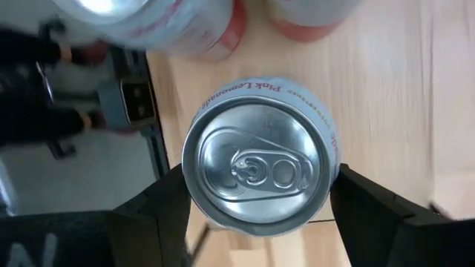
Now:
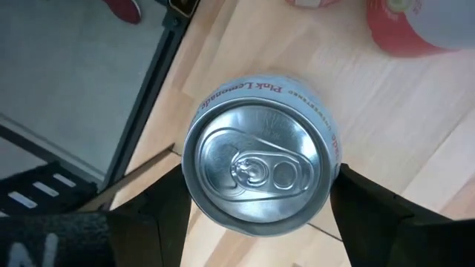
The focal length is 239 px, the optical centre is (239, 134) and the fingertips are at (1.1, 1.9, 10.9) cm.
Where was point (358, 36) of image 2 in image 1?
[281, 44]
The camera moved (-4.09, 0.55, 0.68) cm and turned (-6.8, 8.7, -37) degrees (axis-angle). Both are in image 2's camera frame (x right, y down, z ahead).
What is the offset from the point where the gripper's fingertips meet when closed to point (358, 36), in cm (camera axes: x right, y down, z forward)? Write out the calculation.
In image 1: (281, 44)
Lens distortion: small
Without the rotation = (281, 44) rotated by (6.8, -8.7, 37) degrees = (303, 49)
Shift in x = 303 - 358 = -55 px
Pixels from centre = 303 - 239 = 64 px
Depth = (focal length * move right - pixels from centre * move ahead) / shift = (239 * (-4.09) - 64 * 0.68) / (-55) = (-977.51 - 43.52) / (-55) = -1021.03 / (-55) = 18.6 cm
Right of the camera = (x - centre x) * depth / focal length = (358 - 239) * 18.6 / 239 = 9.3 cm
Down from the camera = (y - centre y) * depth / focal length = (36 - 134) * 18.6 / 239 = -7.6 cm
Offset = (right, down, depth) - fingertips = (9.3, -7.6, 18.6) - (1.1, 1.9, 10.9) = (8.2, -9.5, 7.7) cm
Between the fingers? no
